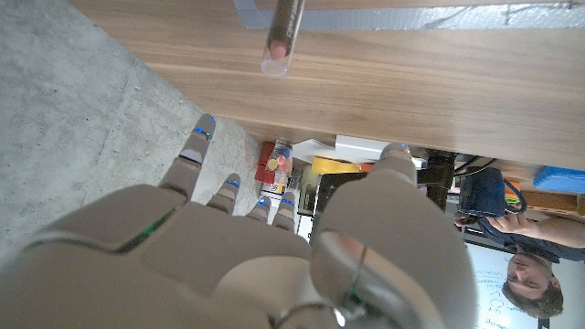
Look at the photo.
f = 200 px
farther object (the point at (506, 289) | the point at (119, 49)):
the point at (506, 289)
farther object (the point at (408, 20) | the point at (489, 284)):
the point at (489, 284)
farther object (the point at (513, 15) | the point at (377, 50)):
the point at (377, 50)
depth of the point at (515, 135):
0.274 m
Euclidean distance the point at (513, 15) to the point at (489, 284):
2.084 m
